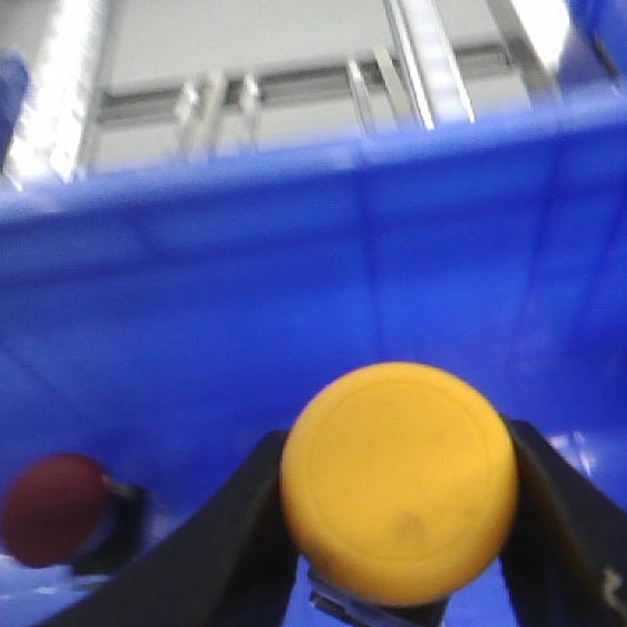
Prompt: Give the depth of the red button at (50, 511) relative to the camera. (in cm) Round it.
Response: Around 23cm.

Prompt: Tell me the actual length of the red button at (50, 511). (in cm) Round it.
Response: Roughly 6cm at its longest.

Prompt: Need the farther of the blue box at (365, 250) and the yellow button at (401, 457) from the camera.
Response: The more distant is the blue box.

